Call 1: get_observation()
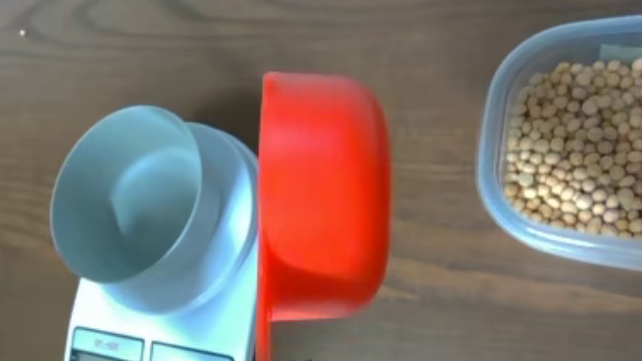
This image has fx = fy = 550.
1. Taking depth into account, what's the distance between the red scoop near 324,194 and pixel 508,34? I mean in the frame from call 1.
32.3 cm
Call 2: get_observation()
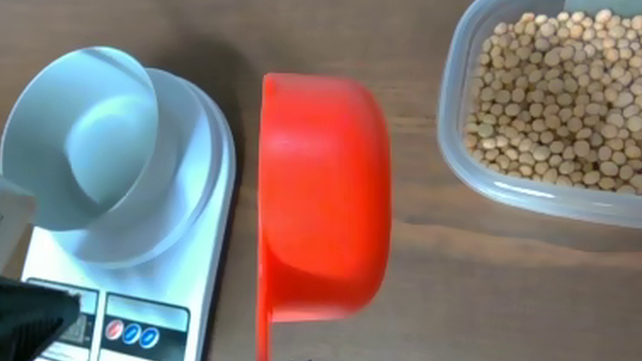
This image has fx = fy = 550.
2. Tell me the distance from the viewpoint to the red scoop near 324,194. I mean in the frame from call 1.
10.3 cm
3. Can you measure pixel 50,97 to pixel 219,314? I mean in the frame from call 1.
30.5 cm
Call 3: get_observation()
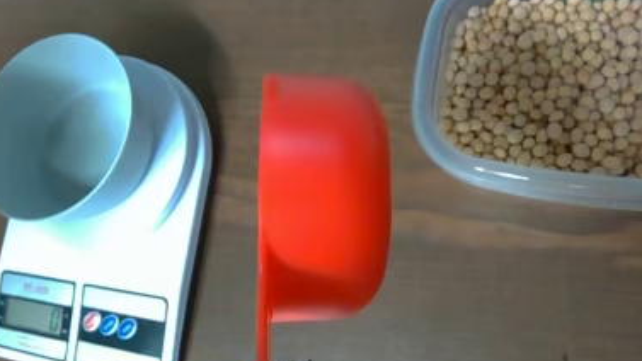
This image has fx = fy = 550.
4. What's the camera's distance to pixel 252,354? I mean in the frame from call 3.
33.4 cm
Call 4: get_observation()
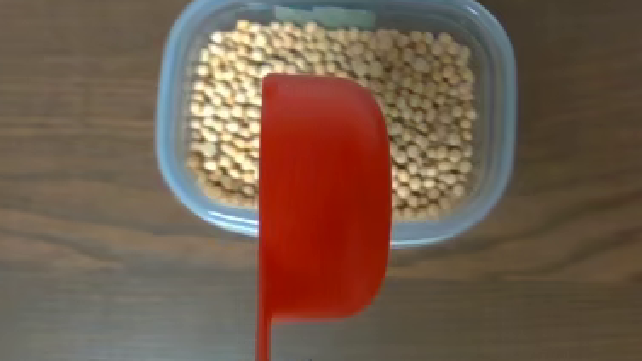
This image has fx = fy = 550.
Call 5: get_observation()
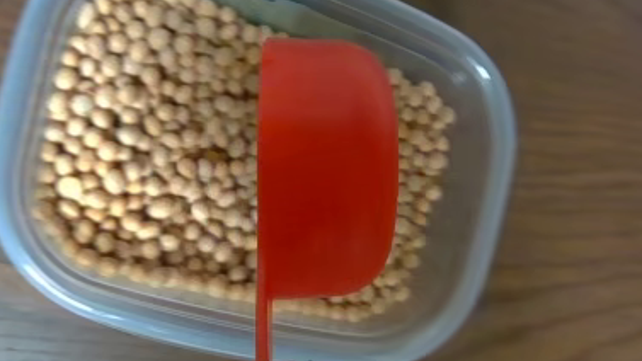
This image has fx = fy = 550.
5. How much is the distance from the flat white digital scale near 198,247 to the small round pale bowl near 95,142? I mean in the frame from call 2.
10.9 cm
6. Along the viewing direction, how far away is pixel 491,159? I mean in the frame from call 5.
20.0 cm
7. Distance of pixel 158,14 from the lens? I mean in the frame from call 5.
16.7 cm
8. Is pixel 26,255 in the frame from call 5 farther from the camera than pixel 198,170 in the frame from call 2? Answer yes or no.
No
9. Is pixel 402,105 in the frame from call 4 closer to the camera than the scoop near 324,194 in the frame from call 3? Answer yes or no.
No
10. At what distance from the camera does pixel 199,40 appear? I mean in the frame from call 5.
17.6 cm
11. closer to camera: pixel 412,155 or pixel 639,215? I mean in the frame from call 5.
Pixel 412,155
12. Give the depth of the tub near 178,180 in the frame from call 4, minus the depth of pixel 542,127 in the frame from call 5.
-5.2 cm
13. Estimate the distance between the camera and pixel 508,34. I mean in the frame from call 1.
38.6 cm
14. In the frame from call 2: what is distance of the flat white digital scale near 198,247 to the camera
34.8 cm
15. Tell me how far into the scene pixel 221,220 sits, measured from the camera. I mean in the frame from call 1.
36.0 cm
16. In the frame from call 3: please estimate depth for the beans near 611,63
28.4 cm
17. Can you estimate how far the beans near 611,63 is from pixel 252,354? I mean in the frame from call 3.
24.8 cm
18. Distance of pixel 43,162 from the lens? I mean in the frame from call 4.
31.7 cm
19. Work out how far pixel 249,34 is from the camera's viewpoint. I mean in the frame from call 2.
41.6 cm
